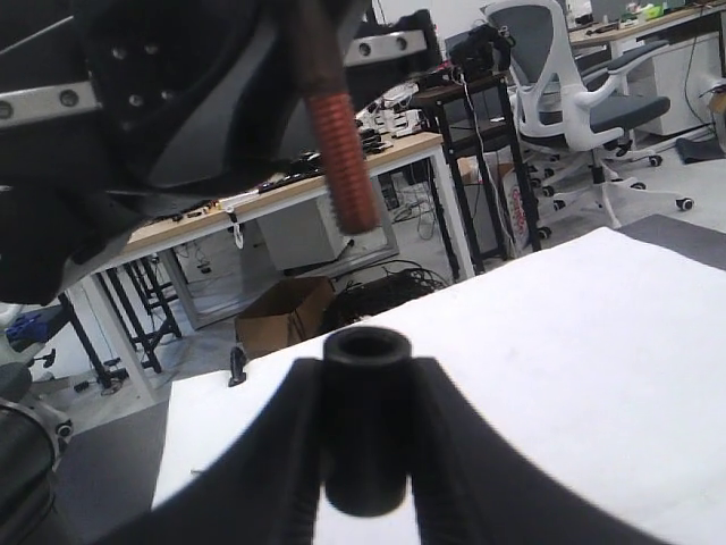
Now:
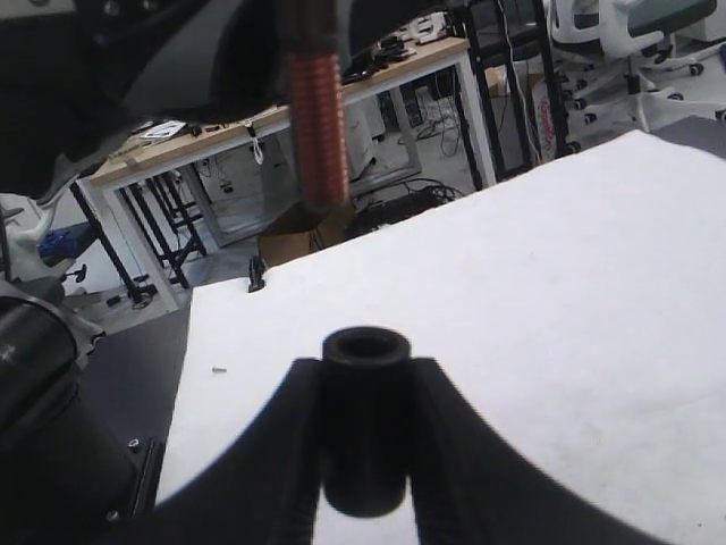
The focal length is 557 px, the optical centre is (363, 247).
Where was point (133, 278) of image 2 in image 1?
[103, 362]
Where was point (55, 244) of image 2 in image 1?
[24, 328]
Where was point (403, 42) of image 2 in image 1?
[380, 135]
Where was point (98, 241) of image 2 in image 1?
[69, 324]
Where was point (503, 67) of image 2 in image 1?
[474, 158]
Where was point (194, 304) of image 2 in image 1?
[172, 400]
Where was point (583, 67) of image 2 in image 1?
[550, 157]
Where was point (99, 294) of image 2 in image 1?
[67, 379]
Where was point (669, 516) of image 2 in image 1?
out of view
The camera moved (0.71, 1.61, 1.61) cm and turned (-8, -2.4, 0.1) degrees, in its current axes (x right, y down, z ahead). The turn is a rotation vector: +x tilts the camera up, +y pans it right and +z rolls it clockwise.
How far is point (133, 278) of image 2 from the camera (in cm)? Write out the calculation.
In image 1: (103, 362)
Lens distortion: small
Corrected for the turn = (103, 362) rotated by (8, 2.4, -0.1) degrees = (136, 282)
Disparity in y = 282 − 278 = 4 px, too small to triangulate
Depth ≈ 259.0 cm
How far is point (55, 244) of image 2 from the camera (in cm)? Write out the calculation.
In image 1: (24, 328)
Lens distortion: small
Corrected for the turn = (24, 328) rotated by (8, 2.4, -0.1) degrees = (59, 249)
Disparity in y = 249 − 244 = 5 px, too small to triangulate
Depth ≈ 225.6 cm
